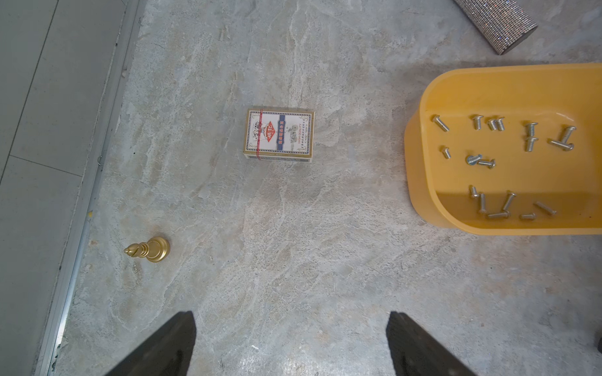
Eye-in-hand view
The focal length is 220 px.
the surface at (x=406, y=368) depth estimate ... 0.079 m
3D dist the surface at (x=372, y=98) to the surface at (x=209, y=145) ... 0.229 m
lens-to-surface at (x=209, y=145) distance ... 0.294 m
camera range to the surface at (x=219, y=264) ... 0.263 m
